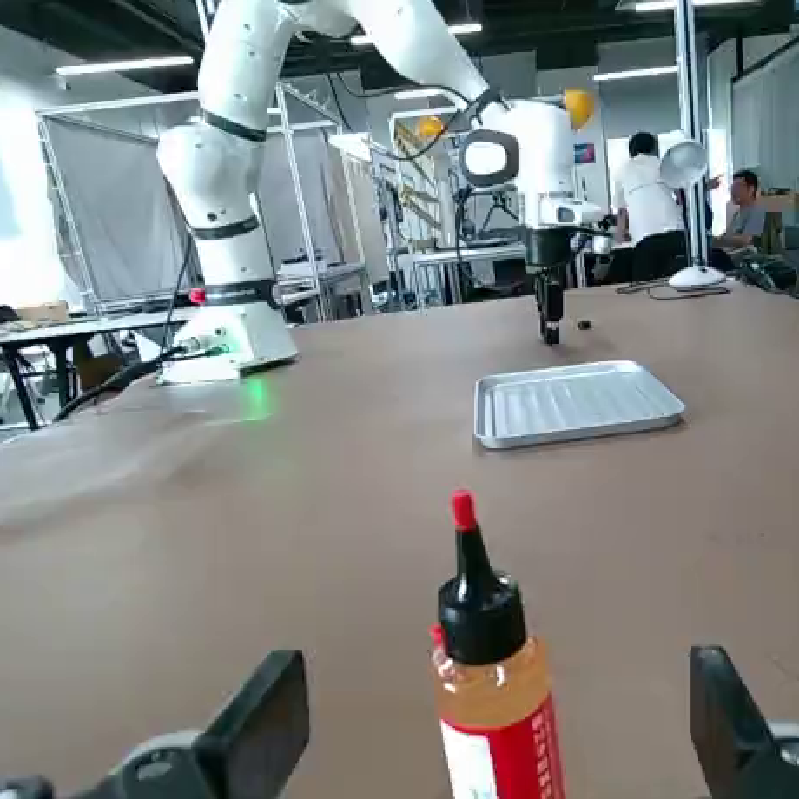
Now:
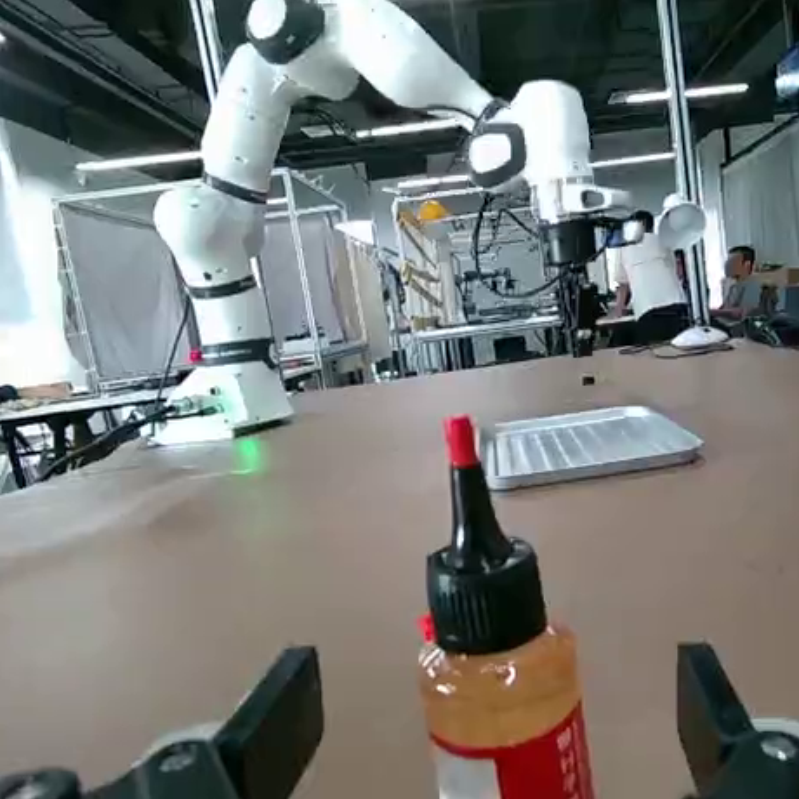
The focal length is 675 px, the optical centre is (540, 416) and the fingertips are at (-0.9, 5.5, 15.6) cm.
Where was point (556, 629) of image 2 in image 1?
[534, 639]
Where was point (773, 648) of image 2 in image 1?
[726, 619]
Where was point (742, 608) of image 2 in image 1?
[704, 580]
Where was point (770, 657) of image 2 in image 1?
[722, 627]
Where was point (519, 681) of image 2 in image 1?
[506, 682]
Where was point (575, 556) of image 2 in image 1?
[560, 520]
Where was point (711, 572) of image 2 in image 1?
[681, 542]
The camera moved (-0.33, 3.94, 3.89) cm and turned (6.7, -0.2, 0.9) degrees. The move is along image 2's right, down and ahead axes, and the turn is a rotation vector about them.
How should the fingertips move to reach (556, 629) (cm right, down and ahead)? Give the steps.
In image 1: (534, 639)
Lens distortion: small
With the camera's turn undone = (534, 639) rotated by (-6.7, 0.2, -0.9) degrees = (540, 731)
Parallax in y = 731 - 629 = 102 px
Pixels from centre = 731 - 416 = 315 px
Depth = (focal length * move down - pixels from centre * move ahead) / parallax = (675 * 3.94 - 315 * 3.89) / 102 = (2659.5 - 1225.35) / 102 = 1434.15 / 102 = 14.1 cm
Right of the camera = (x - centre x) * depth / focal length = (556 - 540) * 14.1 / 675 = 0.3 cm
Down from the camera = (y - centre y) * depth / focal length = (629 - 416) * 14.1 / 675 = 4.4 cm
From the fingertips = (right, down, depth) - fingertips = (0.3, 4.4, 14.1) - (-0.9, 5.5, 15.6) = (1.2, -1.1, -1.5) cm
Is that point where the fingertips would close? maybe
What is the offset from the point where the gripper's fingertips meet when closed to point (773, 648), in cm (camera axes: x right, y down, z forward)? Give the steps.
In image 1: (726, 619)
Lens distortion: small
With the camera's turn undone = (726, 619) rotated by (-6.7, 0.2, -0.9) degrees = (741, 706)
Parallax in y = 706 - 648 = 58 px
Pixels from centre = 706 - 416 = 290 px
Depth = (focal length * move down - pixels from centre * move ahead) / parallax = (675 * 3.94 - 290 * 3.89) / 58 = (2659.5 - 1128.1) / 58 = 1531.4 / 58 = 26.4 cm
Right of the camera ~ 9.2 cm
Down from the camera ~ 9.2 cm
From the fingertips = (right, down, depth) - fingertips = (9.2, 9.2, 26.4) - (-0.9, 5.5, 15.6) = (10.1, 3.7, 10.8) cm
Is that point where the fingertips would close? no
